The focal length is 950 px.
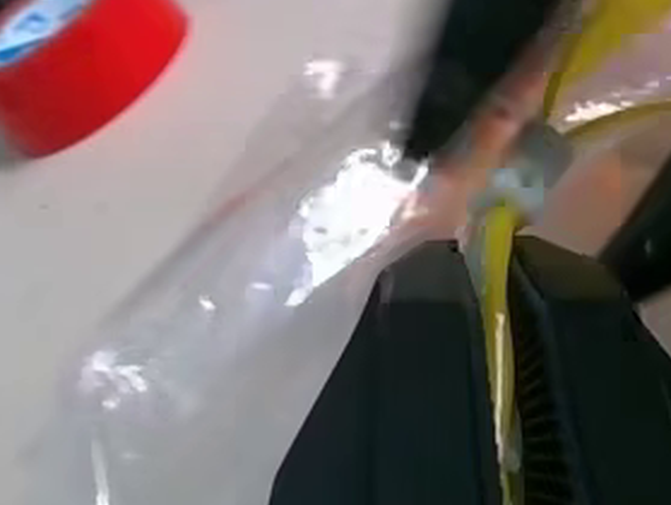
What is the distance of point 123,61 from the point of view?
1.401 feet

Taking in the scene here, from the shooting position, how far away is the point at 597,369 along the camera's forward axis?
71mm

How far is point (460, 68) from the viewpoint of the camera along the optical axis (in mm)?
94

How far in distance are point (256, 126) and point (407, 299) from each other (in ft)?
0.90

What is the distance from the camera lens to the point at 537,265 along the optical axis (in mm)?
84

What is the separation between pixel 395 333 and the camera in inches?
3.01

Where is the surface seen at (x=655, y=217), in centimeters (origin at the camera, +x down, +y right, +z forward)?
(-0.4, 3.3, 9.5)

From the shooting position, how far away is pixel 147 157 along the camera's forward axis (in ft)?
1.27

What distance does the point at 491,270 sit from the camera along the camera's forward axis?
0.287ft

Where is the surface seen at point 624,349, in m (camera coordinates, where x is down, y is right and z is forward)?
(0.008, 0.023, 0.073)

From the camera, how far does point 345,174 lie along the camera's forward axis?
0.27m

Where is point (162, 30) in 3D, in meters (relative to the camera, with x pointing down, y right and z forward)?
(-0.103, -0.080, 0.439)

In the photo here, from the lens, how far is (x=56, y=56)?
1.368 ft
